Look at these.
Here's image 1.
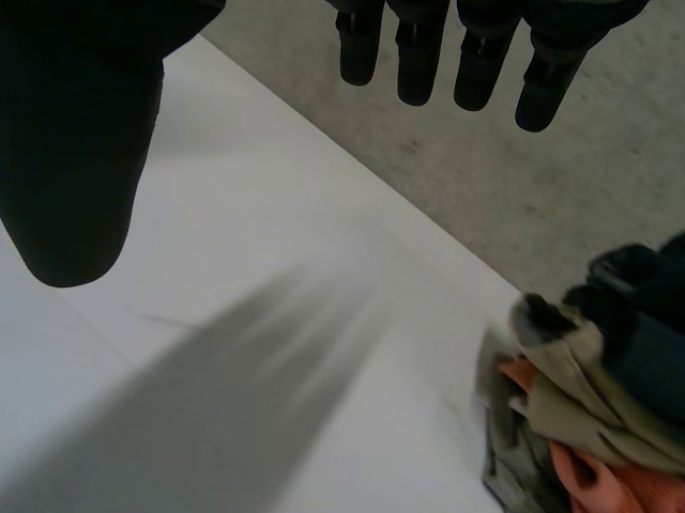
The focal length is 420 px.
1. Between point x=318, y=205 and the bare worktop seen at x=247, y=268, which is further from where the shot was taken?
point x=318, y=205
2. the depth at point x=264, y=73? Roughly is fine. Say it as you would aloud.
seventy centimetres
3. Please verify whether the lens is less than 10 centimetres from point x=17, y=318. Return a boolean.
false
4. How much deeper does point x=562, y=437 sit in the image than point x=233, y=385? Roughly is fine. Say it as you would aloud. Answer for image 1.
three centimetres
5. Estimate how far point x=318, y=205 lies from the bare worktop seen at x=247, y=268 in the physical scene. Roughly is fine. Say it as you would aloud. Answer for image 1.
seventeen centimetres
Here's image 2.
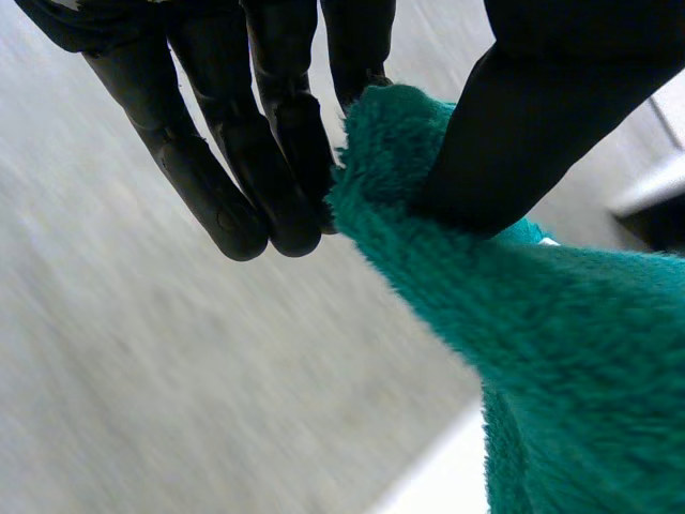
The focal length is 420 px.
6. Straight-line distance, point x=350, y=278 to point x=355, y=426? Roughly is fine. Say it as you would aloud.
twenty-six centimetres
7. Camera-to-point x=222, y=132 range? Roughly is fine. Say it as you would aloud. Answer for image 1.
forty-seven centimetres
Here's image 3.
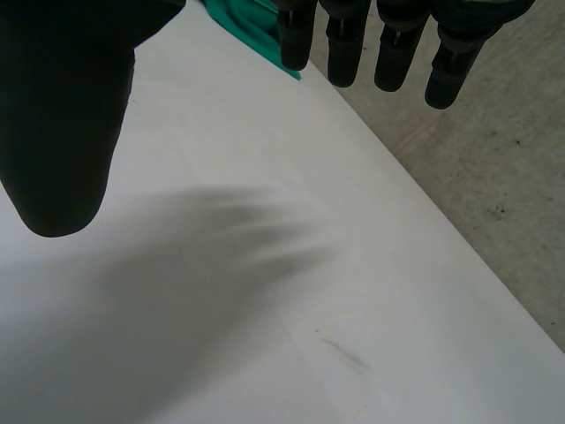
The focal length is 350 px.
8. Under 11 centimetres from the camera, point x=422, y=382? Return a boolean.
false
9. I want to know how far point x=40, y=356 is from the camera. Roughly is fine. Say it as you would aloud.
twelve centimetres
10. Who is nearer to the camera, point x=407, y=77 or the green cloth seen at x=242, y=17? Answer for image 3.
the green cloth seen at x=242, y=17
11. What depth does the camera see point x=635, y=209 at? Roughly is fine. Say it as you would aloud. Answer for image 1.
fifty-seven centimetres
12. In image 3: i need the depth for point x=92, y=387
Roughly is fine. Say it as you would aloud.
thirteen centimetres
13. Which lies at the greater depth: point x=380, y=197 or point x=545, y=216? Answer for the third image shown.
point x=545, y=216
